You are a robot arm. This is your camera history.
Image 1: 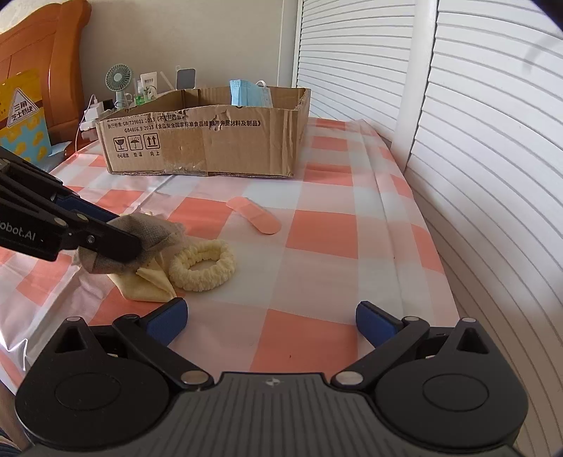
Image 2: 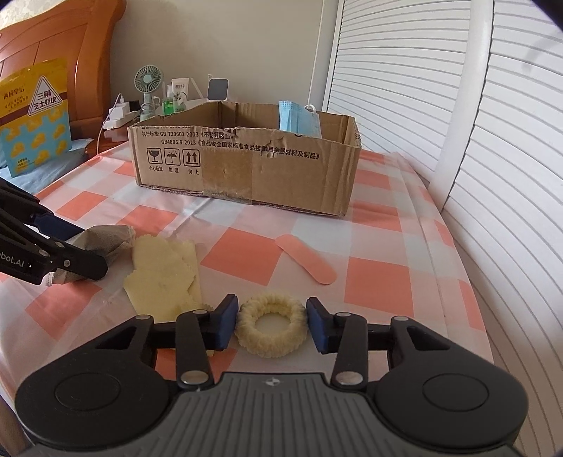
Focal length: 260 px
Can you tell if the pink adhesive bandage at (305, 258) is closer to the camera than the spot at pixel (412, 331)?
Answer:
No.
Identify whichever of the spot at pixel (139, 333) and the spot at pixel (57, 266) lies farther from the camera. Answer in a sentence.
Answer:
Between the spot at pixel (57, 266) and the spot at pixel (139, 333), the one that lies farther from the camera is the spot at pixel (57, 266).
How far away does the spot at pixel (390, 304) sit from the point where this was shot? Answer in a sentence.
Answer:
The scene depth at the spot at pixel (390, 304) is 179 mm.
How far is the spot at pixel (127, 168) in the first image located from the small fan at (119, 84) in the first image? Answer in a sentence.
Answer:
The straight-line distance between the spot at pixel (127, 168) in the first image and the small fan at (119, 84) in the first image is 682 mm.
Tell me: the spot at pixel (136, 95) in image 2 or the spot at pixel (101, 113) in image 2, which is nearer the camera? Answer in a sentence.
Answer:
Of the spot at pixel (136, 95) in image 2 and the spot at pixel (101, 113) in image 2, the one in front from the camera's view is the spot at pixel (101, 113) in image 2.
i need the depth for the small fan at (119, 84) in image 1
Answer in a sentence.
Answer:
The small fan at (119, 84) in image 1 is at a depth of 668 mm.
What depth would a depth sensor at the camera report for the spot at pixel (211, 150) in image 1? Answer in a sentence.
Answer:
Along the camera's viewing axis, the spot at pixel (211, 150) in image 1 is 266 mm out.
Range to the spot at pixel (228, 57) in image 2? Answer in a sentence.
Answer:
The estimated depth of the spot at pixel (228, 57) in image 2 from the camera is 832 mm.
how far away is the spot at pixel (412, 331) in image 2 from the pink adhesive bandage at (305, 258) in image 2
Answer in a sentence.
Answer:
Going straight from the pink adhesive bandage at (305, 258) in image 2 to the spot at pixel (412, 331) in image 2 covers 138 mm.
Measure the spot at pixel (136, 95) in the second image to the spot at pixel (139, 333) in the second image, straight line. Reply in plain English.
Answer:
Straight-line distance, the spot at pixel (136, 95) in the second image to the spot at pixel (139, 333) in the second image: 1125 mm.
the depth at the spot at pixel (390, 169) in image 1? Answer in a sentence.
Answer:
The camera is separated from the spot at pixel (390, 169) in image 1 by 318 mm.
